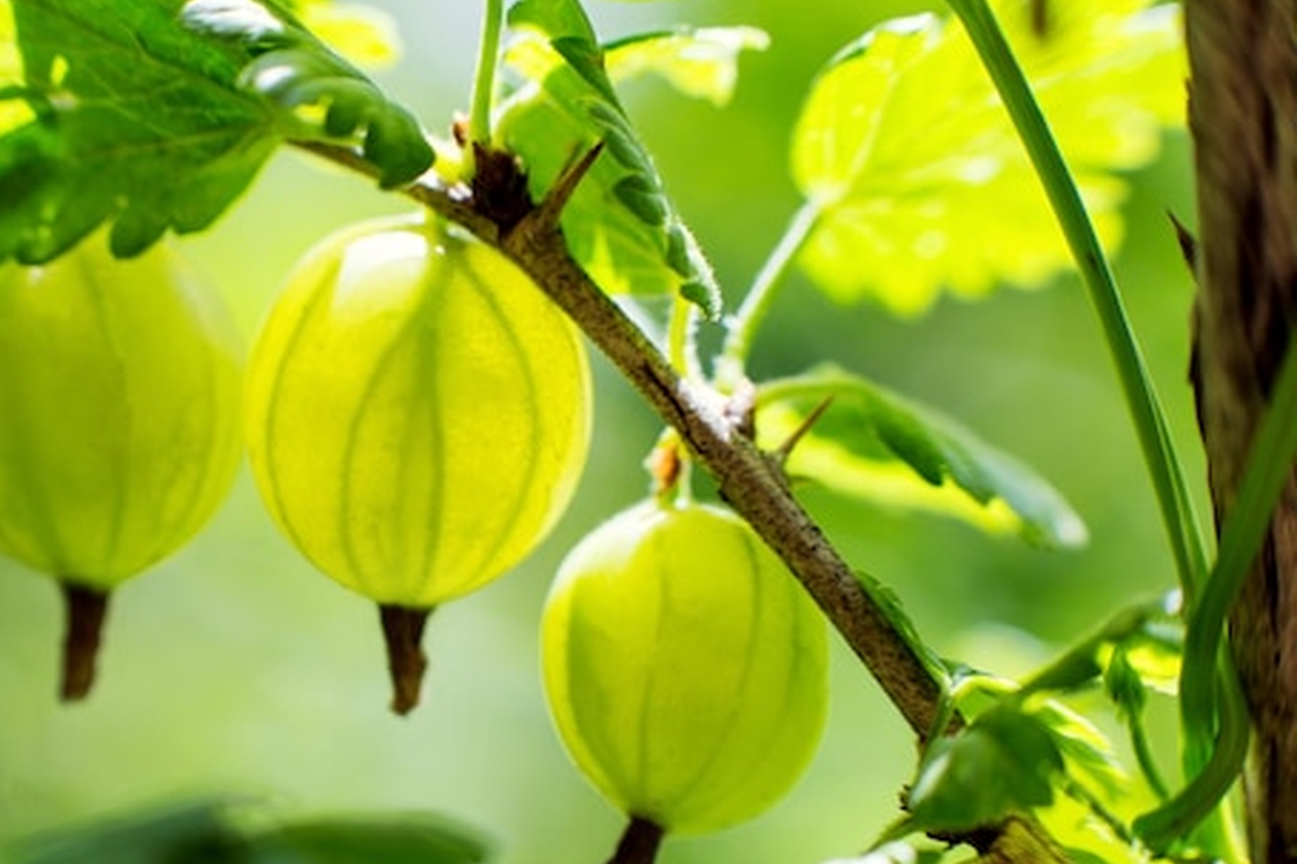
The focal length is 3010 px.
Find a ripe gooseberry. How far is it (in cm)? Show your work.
Location: (417, 417)
Opposite edges: (411, 218), (417, 697)
Apparent span = sqrt((417 - 411)^2 + (697 - 218)^2) = 479 px
Actual span ≈ 2.5 cm
Depth = focal length * actual span / apparent span = 3010 * 2.5 / 479 = 15.7 cm
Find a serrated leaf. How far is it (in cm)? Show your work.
Location: (964, 152)
Opposite edges: (802, 252), (1175, 21)
Apparent span = sqrt((1175 - 802)^2 + (252 - 21)^2) = 439 px
Actual span ≈ 2.7 cm
Depth = focal length * actual span / apparent span = 3010 * 2.7 / 439 = 18.5 cm
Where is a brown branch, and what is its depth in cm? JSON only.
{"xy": [867, 634], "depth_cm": 14.5}
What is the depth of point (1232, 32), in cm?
12.8
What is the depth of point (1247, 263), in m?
0.129
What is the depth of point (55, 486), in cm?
15.9
